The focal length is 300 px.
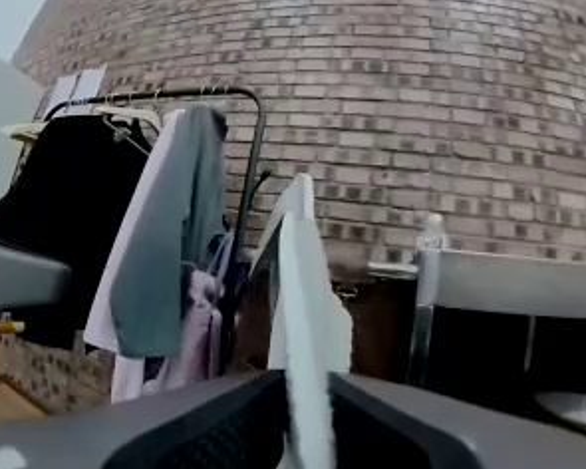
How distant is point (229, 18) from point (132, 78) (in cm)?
53.7

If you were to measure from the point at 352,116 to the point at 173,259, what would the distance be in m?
0.744

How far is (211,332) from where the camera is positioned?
2.066ft

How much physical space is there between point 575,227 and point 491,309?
72.4 centimetres

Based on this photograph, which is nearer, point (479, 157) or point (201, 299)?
point (201, 299)

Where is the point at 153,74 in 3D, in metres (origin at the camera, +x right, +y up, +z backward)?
(-0.639, 0.720, -1.201)

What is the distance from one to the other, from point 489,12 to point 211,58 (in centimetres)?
117.3

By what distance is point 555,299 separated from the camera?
32.5 centimetres

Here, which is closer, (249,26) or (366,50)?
(366,50)

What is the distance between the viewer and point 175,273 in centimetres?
50.9

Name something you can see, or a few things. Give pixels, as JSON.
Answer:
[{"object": "slipper", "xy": [302, 309]}]

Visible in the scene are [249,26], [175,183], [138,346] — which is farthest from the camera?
[249,26]

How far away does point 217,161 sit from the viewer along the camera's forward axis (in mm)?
844

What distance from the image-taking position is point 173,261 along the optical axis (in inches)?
20.05

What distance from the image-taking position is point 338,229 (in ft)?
2.951

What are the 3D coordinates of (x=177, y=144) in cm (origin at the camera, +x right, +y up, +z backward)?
(-22.6, 17.4, -55.3)

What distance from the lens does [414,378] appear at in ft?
1.214

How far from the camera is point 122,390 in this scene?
1.986 feet
